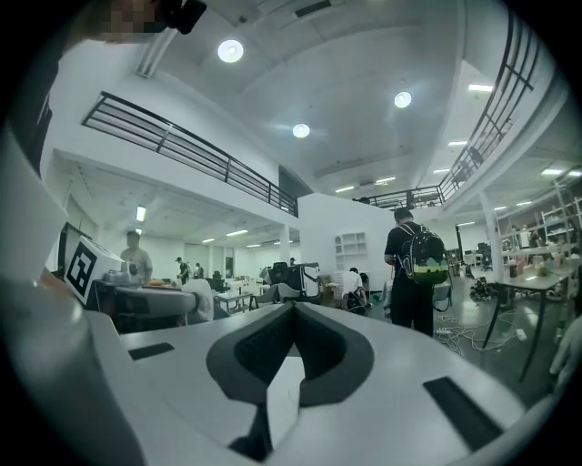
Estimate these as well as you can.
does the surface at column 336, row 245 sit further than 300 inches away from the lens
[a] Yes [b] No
b
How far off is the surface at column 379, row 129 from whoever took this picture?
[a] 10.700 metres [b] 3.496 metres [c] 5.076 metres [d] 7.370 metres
c
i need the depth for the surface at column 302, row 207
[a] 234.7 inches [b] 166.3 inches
a
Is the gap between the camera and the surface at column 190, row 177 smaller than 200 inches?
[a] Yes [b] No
a
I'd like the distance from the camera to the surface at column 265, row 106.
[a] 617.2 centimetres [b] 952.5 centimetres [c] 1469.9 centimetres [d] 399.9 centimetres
d
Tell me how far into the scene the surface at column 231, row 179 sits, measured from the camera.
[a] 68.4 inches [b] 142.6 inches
b
